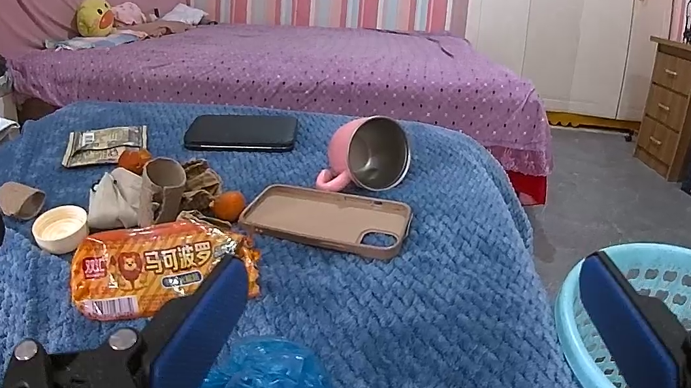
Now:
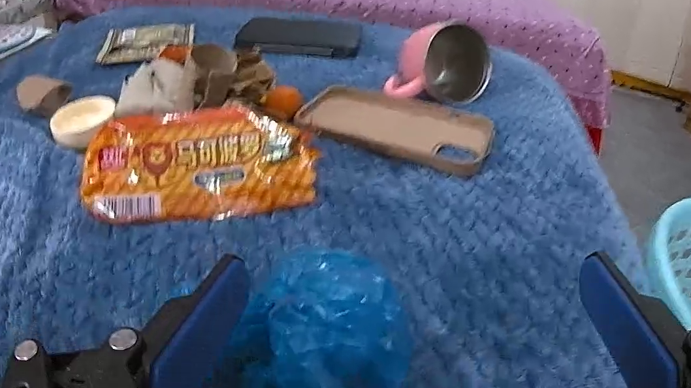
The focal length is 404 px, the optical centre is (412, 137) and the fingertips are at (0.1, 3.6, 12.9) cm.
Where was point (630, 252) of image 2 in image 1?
[537, 308]
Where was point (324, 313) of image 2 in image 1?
[261, 383]
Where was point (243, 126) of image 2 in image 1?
[196, 236]
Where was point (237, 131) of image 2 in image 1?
[191, 241]
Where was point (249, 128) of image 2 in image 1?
[200, 237]
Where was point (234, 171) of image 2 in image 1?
[192, 274]
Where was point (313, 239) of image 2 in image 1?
[260, 326]
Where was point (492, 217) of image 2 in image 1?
[406, 294]
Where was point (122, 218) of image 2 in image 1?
[108, 316]
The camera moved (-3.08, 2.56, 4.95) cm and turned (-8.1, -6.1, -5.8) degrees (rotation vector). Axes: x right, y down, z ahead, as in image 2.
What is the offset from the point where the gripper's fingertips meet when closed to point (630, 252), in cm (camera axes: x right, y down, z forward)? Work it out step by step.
Same point in image 1: (537, 308)
Lens distortion: too large to triangulate
Depth by eye: about 22.1 cm
Right of the camera: about 13.8 cm
Down from the camera: about 7.3 cm
Offset = (right, down, depth) - fingertips = (13.8, 7.3, 22.1) - (0.1, 3.6, 12.9) = (13.7, 3.7, 9.2) cm
Between the fingers? no
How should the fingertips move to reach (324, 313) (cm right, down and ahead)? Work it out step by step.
Same point in image 1: (261, 383)
Lens distortion: too large to triangulate
Depth by eye: about 11.6 cm
Right of the camera: about -2.8 cm
Down from the camera: about 5.6 cm
Offset = (right, down, depth) - fingertips = (-2.8, 5.6, 11.6) - (0.1, 3.6, 12.9) = (-2.9, 2.0, -1.3) cm
Between the fingers? maybe
